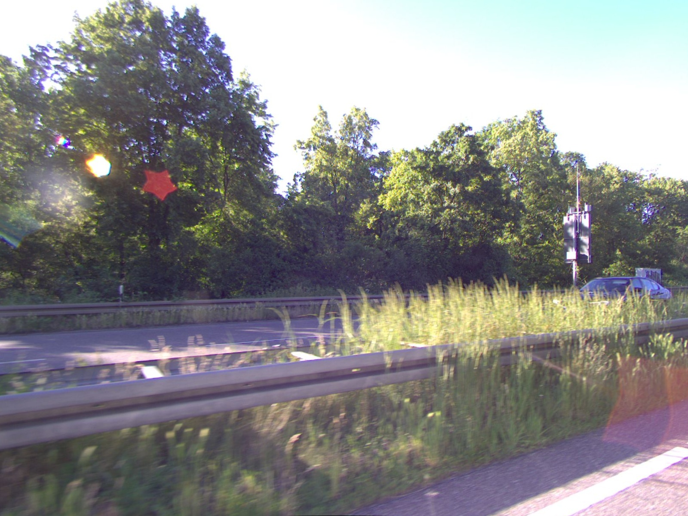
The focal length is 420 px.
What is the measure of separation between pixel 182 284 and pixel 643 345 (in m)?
17.1

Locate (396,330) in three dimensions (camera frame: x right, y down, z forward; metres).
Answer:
(0.51, 0.69, 4.19)

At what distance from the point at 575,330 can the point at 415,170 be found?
1945cm

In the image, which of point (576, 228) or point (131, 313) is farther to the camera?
point (576, 228)

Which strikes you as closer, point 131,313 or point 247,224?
point 131,313

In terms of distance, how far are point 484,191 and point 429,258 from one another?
7058 mm

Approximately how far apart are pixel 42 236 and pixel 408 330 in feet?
99.3

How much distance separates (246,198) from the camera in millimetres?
19692

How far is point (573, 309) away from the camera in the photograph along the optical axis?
5.55 metres

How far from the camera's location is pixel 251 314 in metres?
14.8

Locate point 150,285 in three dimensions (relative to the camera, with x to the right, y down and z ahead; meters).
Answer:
(-8.33, 1.12, 18.09)

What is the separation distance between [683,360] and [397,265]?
15.3m

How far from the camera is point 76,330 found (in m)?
11.8

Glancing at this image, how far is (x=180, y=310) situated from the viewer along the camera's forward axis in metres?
13.9

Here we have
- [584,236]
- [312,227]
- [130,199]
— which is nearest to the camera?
[130,199]

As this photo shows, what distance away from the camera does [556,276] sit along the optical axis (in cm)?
3090

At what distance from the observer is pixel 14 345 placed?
356 inches

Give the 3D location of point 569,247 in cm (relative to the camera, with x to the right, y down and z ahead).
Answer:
(1458, -65, 2753)

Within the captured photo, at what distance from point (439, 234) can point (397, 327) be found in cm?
2193

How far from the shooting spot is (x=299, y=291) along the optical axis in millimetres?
16795

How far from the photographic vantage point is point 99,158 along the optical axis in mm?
16380

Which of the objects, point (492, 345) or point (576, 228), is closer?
point (492, 345)

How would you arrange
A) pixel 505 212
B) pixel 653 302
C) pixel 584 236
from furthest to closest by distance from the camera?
pixel 584 236
pixel 505 212
pixel 653 302
